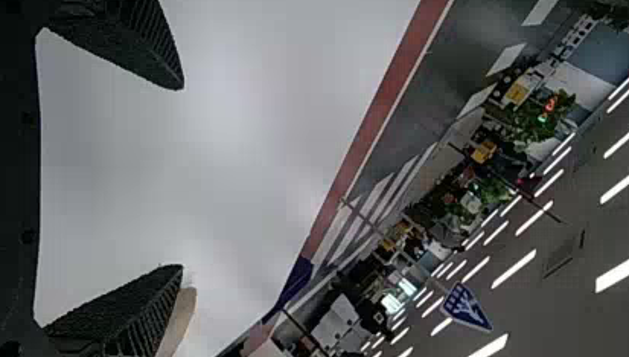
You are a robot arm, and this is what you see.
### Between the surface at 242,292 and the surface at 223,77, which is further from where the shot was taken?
surface at 242,292

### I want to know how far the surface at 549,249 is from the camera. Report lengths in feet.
18.3

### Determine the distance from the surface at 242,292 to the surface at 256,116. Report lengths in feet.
1.6

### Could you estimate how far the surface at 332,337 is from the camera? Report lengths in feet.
27.6

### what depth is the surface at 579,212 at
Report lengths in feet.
18.2

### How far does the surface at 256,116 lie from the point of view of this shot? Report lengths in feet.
1.2

